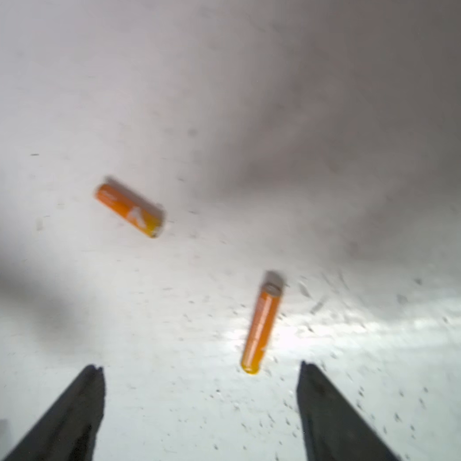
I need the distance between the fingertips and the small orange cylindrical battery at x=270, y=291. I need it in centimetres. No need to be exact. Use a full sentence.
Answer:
The distance from the fingertips to the small orange cylindrical battery at x=270, y=291 is 6 centimeters.
